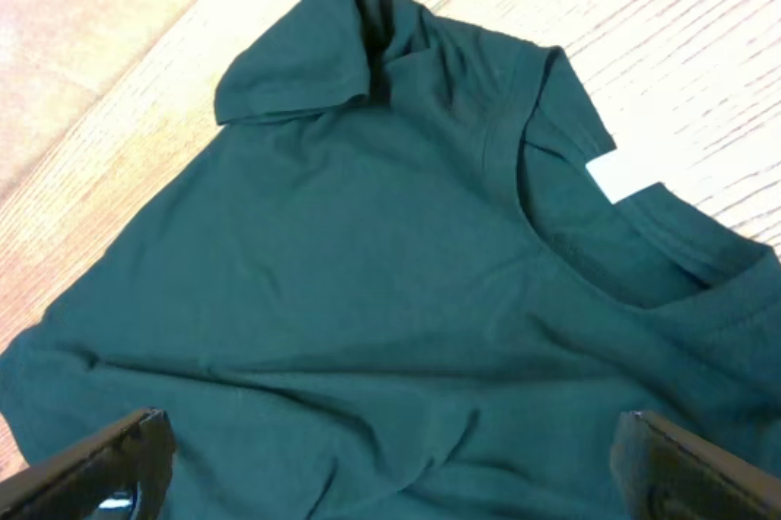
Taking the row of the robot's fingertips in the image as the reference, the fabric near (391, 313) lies above it.
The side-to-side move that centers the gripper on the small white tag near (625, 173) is 13.8 cm to the right.
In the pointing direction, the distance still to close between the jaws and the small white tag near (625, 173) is 20.8 cm.
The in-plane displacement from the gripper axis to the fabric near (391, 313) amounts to 0.2 cm to the left and 9.9 cm down.
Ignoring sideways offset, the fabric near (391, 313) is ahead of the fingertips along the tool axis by 21.3 cm.
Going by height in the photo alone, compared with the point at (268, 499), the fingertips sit higher.
